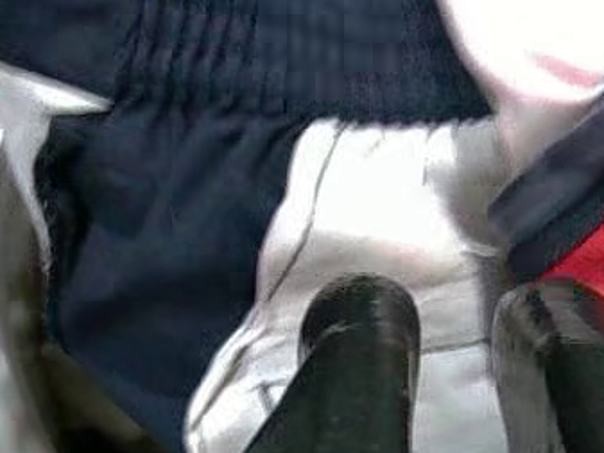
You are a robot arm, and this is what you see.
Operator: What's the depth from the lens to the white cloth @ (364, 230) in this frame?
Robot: The white cloth @ (364, 230) sits about 15.6 centimetres away.
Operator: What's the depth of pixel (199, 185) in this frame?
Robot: Pixel (199, 185) sits about 15.0 centimetres away.
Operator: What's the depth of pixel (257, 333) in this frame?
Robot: Pixel (257, 333) sits about 15.6 centimetres away.
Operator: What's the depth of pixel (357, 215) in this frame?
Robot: Pixel (357, 215) sits about 15.7 centimetres away.
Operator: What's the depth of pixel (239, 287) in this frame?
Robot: Pixel (239, 287) sits about 15.8 centimetres away.
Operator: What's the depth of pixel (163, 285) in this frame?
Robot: Pixel (163, 285) sits about 15.4 centimetres away.
